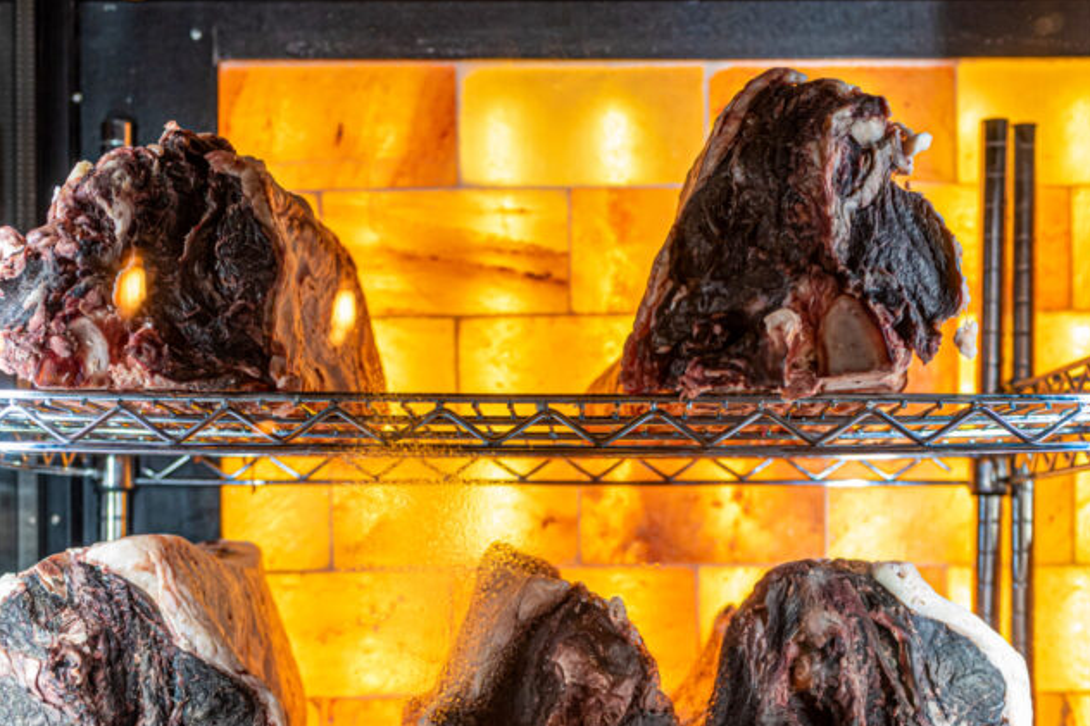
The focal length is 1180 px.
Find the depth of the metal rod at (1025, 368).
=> 104.7 centimeters.
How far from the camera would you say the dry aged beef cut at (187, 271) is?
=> 81.4 centimeters.
